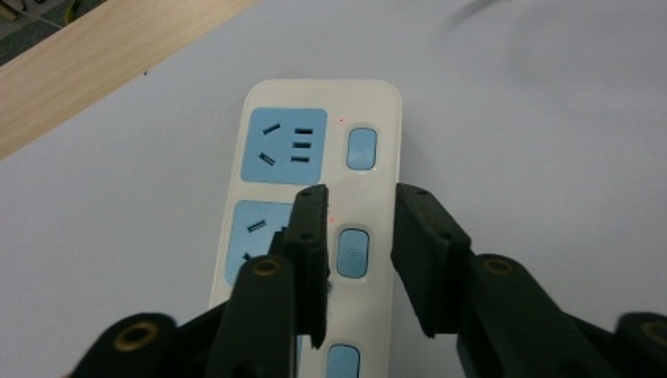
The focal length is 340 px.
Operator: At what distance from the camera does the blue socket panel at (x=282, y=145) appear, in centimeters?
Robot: Roughly 14.6 centimeters.
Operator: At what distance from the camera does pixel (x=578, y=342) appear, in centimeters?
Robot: Roughly 5.1 centimeters.
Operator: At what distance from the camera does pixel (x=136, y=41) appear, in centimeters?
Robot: Roughly 24.6 centimeters.
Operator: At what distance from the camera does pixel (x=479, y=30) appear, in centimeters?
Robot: Roughly 18.0 centimeters.
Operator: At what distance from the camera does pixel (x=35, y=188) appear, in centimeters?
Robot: Roughly 19.7 centimeters.
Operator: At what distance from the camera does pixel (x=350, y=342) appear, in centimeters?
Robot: Roughly 12.3 centimeters.
